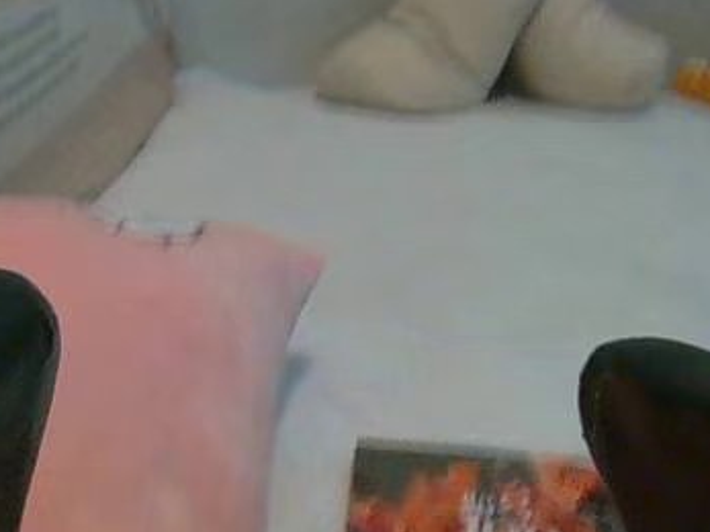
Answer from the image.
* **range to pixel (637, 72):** 112.8 centimetres.
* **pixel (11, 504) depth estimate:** 8.6 centimetres.
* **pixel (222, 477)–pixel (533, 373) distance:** 32.0 centimetres.
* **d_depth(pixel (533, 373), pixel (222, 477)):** 27.8 centimetres.
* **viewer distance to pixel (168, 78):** 117.2 centimetres.
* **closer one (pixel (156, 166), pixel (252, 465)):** Pixel (252, 465).
